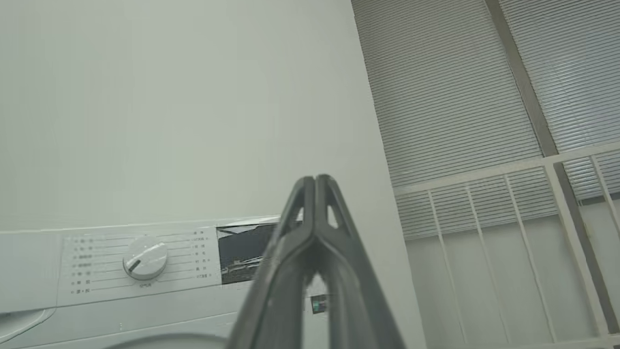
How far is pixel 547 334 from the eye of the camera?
1.343 m

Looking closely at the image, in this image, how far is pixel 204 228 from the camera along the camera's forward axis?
19.64 inches

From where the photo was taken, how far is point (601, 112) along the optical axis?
49.62 inches

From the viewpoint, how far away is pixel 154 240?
462 mm

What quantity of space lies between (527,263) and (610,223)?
14.06 inches

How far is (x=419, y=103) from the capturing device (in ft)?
4.987

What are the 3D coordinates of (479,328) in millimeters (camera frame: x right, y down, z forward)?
(693, 632, 1354)

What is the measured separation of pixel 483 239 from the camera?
1.431 metres

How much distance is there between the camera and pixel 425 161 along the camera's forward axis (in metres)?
1.513

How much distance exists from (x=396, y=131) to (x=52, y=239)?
1366mm

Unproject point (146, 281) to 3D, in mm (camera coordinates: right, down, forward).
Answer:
(-212, 139, 443)

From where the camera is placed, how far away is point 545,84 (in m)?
1.334

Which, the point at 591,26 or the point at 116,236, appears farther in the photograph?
the point at 591,26

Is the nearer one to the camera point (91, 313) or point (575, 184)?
point (91, 313)

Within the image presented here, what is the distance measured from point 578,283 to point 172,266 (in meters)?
1.579

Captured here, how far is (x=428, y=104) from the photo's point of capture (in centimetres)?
150.8

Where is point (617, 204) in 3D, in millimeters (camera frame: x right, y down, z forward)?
(1235, 121, 1271)

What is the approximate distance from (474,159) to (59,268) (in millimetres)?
1462

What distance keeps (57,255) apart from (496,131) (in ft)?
4.984

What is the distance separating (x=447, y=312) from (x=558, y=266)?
503mm
